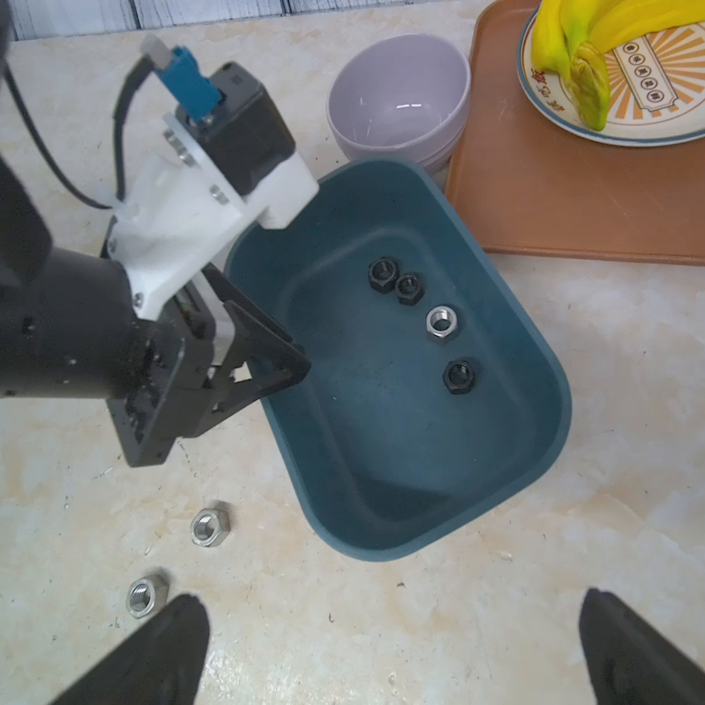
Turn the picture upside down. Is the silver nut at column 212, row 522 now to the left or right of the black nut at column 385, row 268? right
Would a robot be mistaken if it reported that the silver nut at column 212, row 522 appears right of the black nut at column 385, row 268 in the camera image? yes
